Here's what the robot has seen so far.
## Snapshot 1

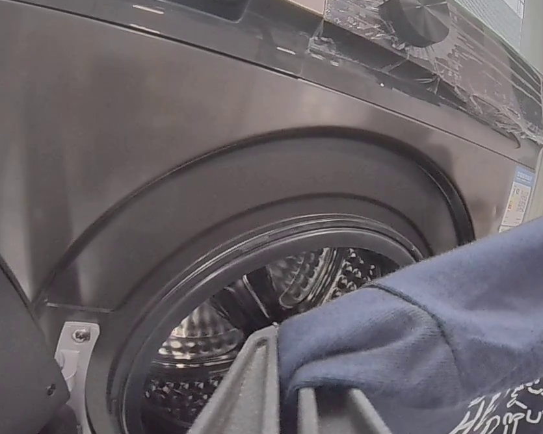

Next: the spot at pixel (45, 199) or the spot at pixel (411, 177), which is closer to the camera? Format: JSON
{"answer": "spot at pixel (45, 199)"}
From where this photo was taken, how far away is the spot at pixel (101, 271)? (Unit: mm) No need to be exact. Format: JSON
{"answer_mm": 198}
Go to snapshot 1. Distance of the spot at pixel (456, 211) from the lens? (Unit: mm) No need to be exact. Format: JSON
{"answer_mm": 311}
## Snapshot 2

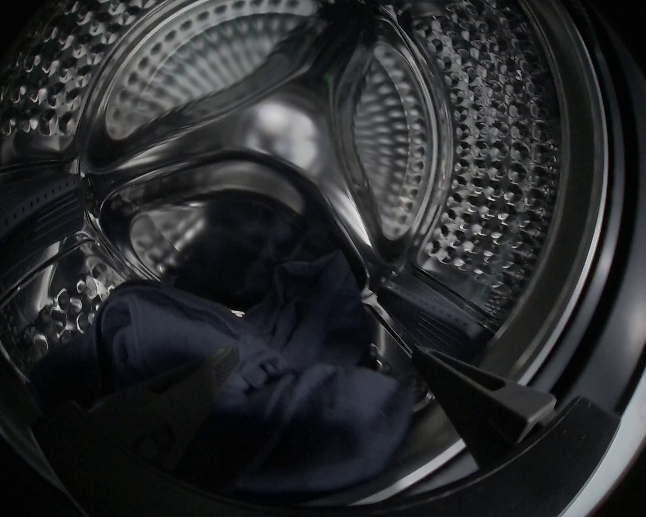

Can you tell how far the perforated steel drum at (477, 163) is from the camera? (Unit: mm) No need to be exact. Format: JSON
{"answer_mm": 196}
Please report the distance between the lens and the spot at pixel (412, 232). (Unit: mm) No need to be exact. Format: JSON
{"answer_mm": 292}
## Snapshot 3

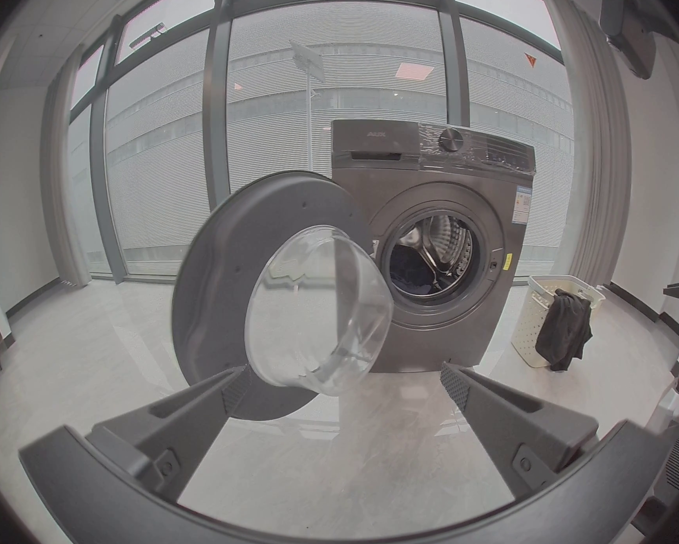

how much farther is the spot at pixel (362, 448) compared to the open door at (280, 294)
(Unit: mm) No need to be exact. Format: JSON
{"answer_mm": 225}
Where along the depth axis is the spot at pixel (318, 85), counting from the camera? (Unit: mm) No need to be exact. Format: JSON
{"answer_mm": 918}
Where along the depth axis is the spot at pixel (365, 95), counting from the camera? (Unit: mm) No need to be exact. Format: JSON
{"answer_mm": 929}
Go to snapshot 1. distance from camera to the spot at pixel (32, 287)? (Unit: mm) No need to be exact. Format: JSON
{"answer_mm": 178}
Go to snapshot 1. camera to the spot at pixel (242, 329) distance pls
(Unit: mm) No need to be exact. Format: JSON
{"answer_mm": 625}
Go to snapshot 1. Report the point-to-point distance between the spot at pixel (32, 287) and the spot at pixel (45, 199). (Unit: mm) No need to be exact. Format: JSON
{"answer_mm": 56}
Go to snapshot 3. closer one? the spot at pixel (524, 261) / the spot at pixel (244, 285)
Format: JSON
{"answer": "spot at pixel (244, 285)"}
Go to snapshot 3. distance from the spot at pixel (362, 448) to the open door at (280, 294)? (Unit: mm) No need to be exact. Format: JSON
{"answer_mm": 557}
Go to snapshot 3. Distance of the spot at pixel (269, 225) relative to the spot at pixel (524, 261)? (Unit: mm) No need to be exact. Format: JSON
{"answer_mm": 1923}
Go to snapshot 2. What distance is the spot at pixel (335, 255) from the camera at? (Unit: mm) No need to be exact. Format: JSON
{"answer_mm": 234}
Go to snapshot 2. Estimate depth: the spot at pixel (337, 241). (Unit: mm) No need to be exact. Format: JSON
{"answer_mm": 230}
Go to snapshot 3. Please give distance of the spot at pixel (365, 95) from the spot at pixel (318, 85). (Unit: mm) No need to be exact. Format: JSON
{"answer_mm": 287}
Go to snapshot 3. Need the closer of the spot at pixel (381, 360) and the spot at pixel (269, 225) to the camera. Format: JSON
{"answer": "spot at pixel (269, 225)"}
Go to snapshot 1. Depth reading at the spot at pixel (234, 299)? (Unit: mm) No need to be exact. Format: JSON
{"answer_mm": 583}
